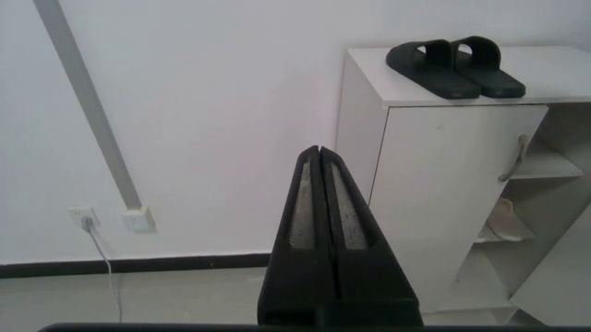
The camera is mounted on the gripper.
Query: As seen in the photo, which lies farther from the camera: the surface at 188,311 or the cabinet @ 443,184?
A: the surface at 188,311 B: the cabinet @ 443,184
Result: A
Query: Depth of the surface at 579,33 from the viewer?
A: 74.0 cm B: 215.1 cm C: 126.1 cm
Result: A
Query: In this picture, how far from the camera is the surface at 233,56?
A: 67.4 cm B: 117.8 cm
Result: A
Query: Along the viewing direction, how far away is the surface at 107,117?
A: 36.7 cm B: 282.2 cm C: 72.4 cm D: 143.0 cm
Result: C
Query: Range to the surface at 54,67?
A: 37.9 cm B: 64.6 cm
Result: B
